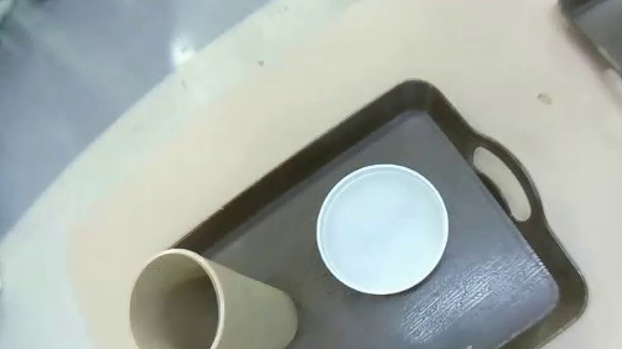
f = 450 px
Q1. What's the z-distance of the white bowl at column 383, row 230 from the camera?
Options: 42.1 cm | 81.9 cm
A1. 42.1 cm

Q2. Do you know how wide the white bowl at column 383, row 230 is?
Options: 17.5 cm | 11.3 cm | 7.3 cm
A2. 11.3 cm

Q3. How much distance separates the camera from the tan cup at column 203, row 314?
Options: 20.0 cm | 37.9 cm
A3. 37.9 cm

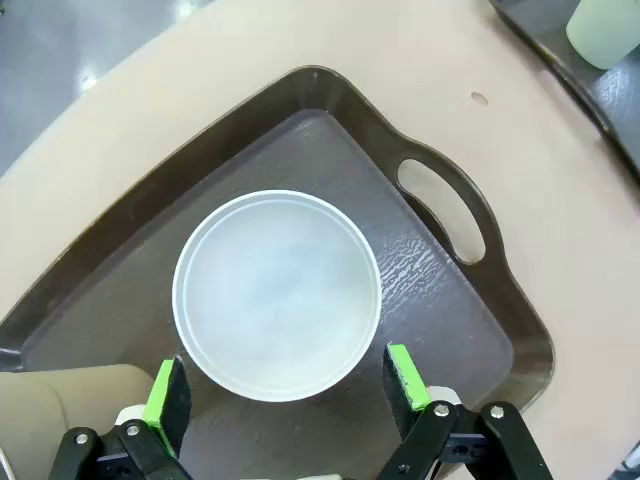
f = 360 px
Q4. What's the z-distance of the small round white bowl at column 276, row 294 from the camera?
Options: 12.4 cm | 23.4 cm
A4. 23.4 cm

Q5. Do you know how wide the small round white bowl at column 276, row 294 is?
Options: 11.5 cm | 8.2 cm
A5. 11.5 cm

